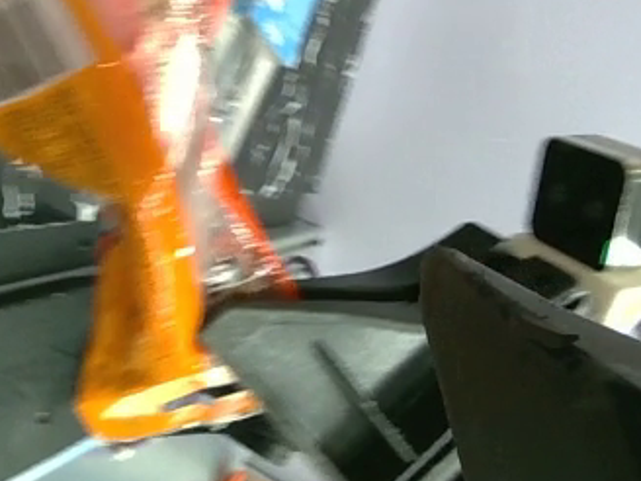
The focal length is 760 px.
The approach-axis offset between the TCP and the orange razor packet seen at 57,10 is 6.7 cm.
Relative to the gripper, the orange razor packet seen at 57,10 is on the left.
